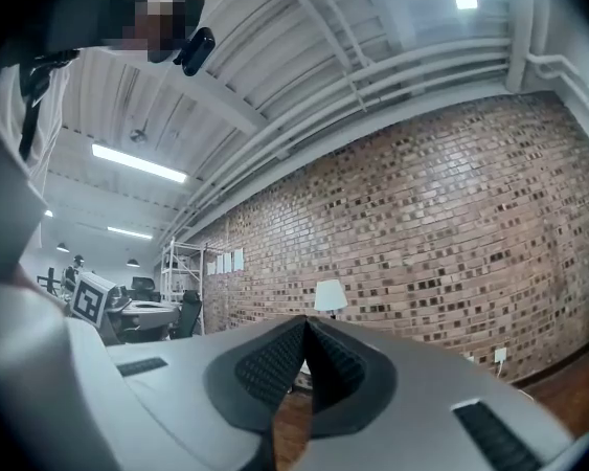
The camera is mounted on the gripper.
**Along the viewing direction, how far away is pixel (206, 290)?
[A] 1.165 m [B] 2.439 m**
[B] 2.439 m

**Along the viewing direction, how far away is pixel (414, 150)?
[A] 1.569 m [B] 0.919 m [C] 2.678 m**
[B] 0.919 m

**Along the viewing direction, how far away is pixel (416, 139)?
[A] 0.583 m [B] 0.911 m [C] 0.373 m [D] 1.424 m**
[B] 0.911 m

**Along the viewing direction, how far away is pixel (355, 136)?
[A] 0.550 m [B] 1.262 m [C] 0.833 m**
[B] 1.262 m

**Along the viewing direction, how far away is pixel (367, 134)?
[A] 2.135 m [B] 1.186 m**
[B] 1.186 m

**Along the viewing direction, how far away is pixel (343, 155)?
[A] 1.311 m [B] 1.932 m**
[A] 1.311 m

